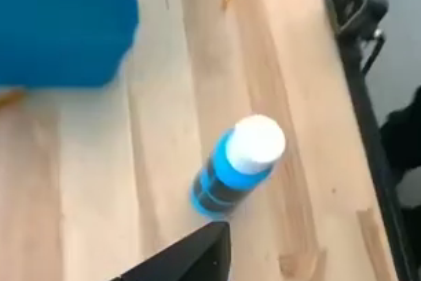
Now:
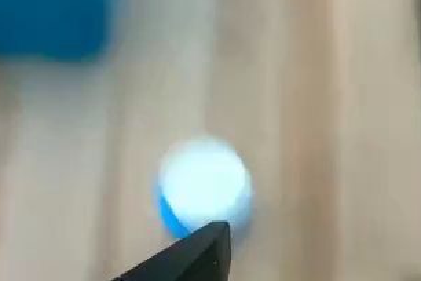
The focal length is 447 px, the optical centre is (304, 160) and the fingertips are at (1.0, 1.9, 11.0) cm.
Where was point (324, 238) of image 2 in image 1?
[301, 196]
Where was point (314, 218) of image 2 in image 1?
[290, 184]
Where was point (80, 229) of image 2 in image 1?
[127, 213]
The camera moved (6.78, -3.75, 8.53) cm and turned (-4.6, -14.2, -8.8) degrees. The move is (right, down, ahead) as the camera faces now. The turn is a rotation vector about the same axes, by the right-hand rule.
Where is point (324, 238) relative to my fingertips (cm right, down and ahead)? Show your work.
In image 1: (301, 196)
Lens distortion: small
Without the rotation = (301, 196) rotated by (4.6, 14.2, 8.8) degrees = (410, 168)
Disparity in x = 410 - 324 = 86 px
Pixels from centre = 410 - 304 = 106 px
Depth = (focal length * move right - pixels from centre * move ahead) / disparity = (447 * 6.78 - 106 * 8.53) / 86 = (3030.66 - 904.18) / 86 = 2126.48 / 86 = 24.7 cm
Right of the camera = (x - centre x) * depth / focal length = (324 - 304) * 24.7 / 447 = 1.1 cm
Down from the camera = (y - centre y) * depth / focal length = (238 - 160) * 24.7 / 447 = 4.3 cm
Offset = (right, down, depth) - fingertips = (1.1, 4.3, 24.7) - (1.0, 1.9, 11.0) = (0.1, 2.4, 13.7) cm
Would closing now pinch that exact spot? no
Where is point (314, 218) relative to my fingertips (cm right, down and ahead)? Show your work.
In image 1: (290, 184)
Lens distortion: small
Without the rotation = (290, 184) rotated by (4.6, 14.2, 8.8) degrees = (401, 154)
Disparity in x = 401 - 314 = 87 px
Pixels from centre = 401 - 304 = 97 px
Depth = (focal length * move right - pixels from centre * move ahead) / disparity = (447 * 6.78 - 97 * 8.53) / 87 = (3030.66 - 827.41) / 87 = 2203.25 / 87 = 25.3 cm
Right of the camera = (x - centre x) * depth / focal length = (314 - 304) * 25.3 / 447 = 0.6 cm
Down from the camera = (y - centre y) * depth / focal length = (218 - 160) * 25.3 / 447 = 3.3 cm
Offset = (right, down, depth) - fingertips = (0.6, 3.3, 25.3) - (1.0, 1.9, 11.0) = (-0.4, 1.4, 14.3) cm
Would closing now pinch that exact spot? no
